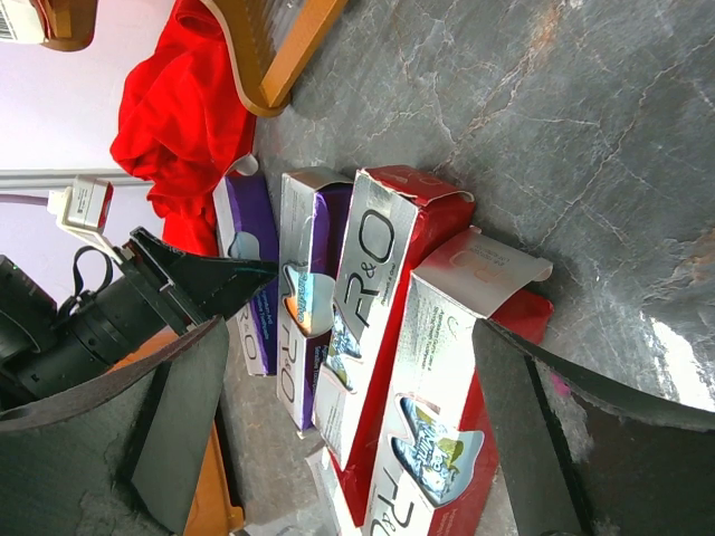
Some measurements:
point (364, 160) depth (from camera):
0.282 meters.
point (355, 50) distance from viewpoint:
0.274 meters.
point (123, 230) camera depth:
0.918 meters.
point (503, 286) camera distance:
0.172 meters.
point (487, 276) distance from viewpoint:
0.179 meters.
